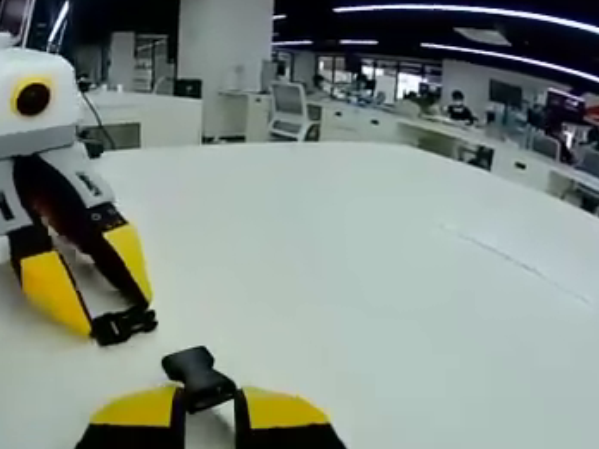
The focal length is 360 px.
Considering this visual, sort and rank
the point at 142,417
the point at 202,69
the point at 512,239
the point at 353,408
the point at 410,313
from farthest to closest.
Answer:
the point at 202,69 > the point at 512,239 > the point at 410,313 > the point at 353,408 > the point at 142,417

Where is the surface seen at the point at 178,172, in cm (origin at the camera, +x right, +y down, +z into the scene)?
(-16.2, -7.1, 46.8)

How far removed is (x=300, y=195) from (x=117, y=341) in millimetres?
321

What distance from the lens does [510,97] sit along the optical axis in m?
4.18

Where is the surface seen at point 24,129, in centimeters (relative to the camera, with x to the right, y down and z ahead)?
(-15.1, -5.7, 15.6)

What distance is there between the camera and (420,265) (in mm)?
305

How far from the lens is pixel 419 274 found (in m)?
0.29

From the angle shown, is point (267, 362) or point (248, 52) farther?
point (248, 52)

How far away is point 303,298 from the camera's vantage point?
8.99 inches

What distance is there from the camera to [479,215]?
50.2 cm

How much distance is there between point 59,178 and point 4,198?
3.9 centimetres

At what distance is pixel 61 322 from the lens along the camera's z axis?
0.15 m

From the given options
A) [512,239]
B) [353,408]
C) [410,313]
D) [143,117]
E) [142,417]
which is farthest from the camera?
[143,117]

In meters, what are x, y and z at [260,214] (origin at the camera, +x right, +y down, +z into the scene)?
(-0.039, -0.010, 0.363)

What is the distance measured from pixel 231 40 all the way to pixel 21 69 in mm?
4873

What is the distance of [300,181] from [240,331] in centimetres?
34.4

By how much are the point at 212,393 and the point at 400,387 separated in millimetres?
94

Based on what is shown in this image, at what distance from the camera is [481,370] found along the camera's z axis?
0.18m

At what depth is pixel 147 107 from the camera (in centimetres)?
193.1

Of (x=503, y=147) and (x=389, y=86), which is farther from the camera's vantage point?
(x=389, y=86)

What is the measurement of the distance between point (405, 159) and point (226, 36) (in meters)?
4.29

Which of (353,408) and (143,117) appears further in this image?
(143,117)

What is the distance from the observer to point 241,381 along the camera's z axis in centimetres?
15.1
